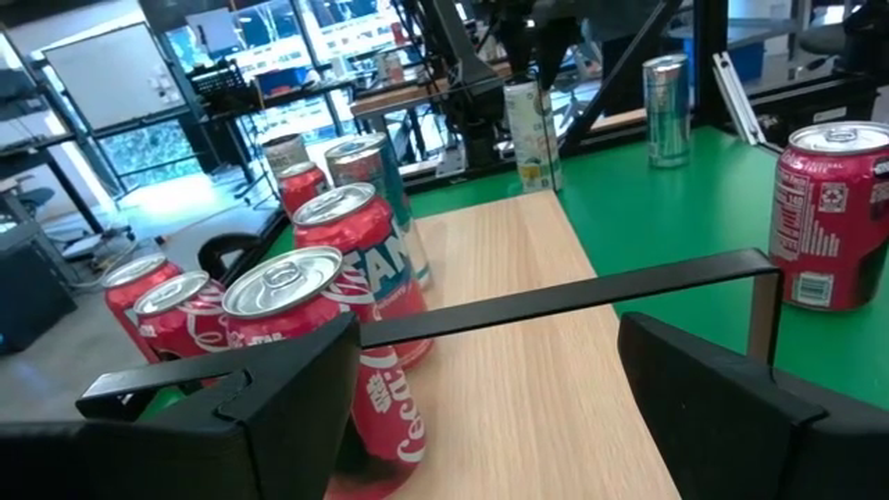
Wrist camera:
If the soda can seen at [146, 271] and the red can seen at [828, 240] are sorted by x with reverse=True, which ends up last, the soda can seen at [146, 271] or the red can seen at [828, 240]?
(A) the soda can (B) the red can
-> (A) the soda can
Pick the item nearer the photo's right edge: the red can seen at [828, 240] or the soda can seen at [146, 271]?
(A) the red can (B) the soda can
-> (A) the red can
